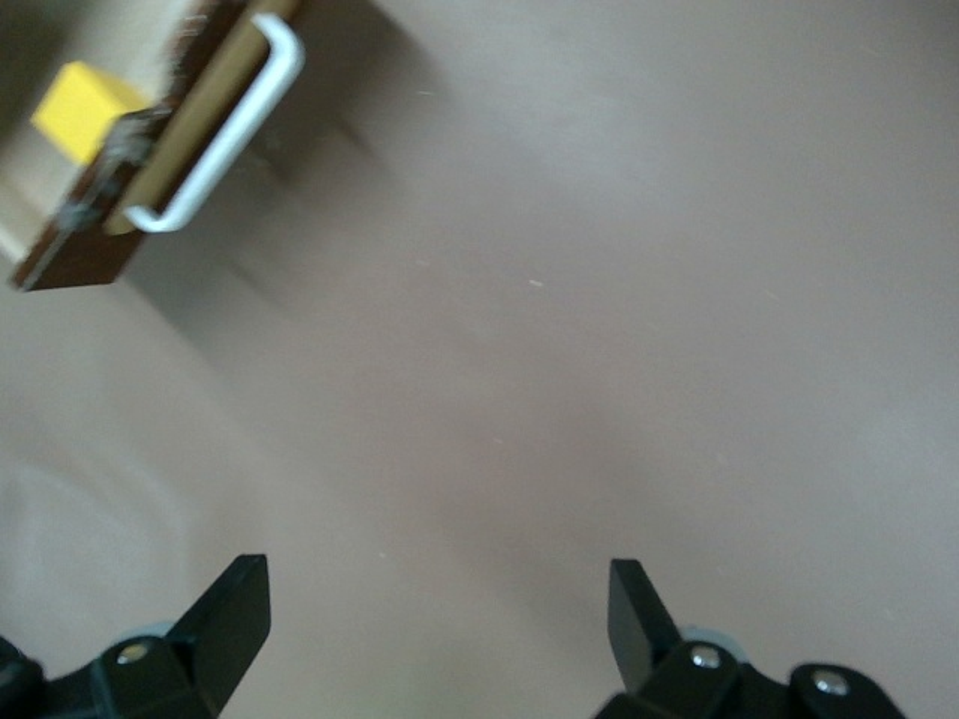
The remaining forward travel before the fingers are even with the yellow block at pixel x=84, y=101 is 23.6 centimeters.
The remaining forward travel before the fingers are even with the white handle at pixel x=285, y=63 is 23.5 centimeters.
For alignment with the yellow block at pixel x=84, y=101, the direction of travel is left.
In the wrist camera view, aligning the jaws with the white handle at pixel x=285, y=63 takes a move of 11.4 centimeters to the left and 22.6 centimeters up.
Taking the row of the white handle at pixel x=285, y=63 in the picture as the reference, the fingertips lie below it.
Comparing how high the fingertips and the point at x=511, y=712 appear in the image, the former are higher.
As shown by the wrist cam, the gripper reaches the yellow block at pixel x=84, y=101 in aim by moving up.
